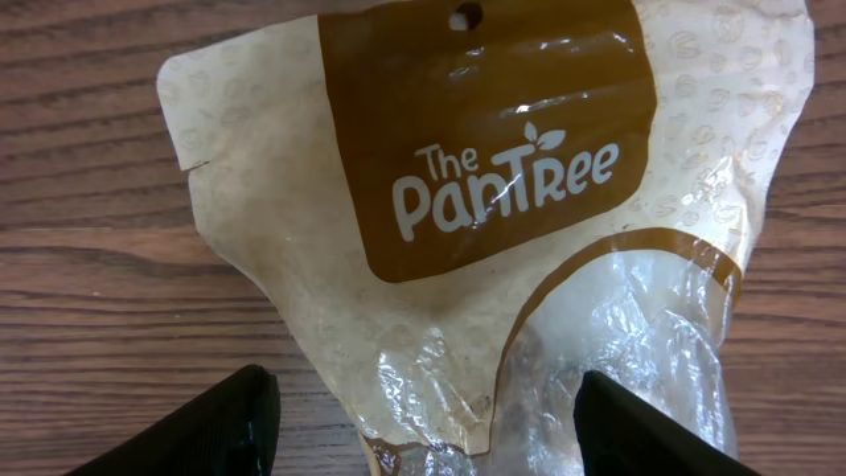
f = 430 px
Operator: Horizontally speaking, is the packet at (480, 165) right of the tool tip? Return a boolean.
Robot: true
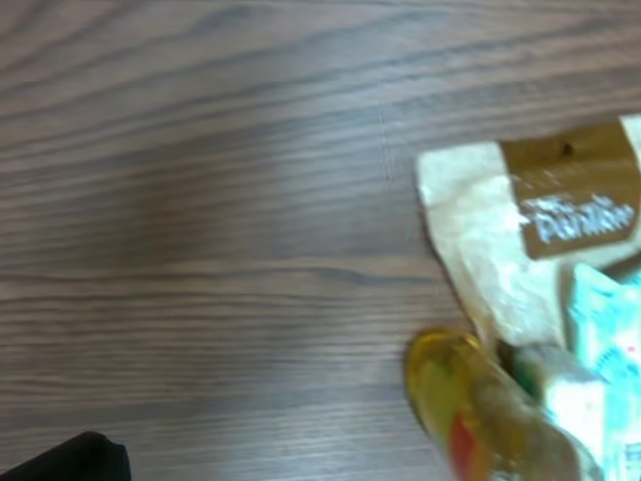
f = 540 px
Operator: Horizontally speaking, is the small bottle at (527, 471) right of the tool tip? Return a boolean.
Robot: true
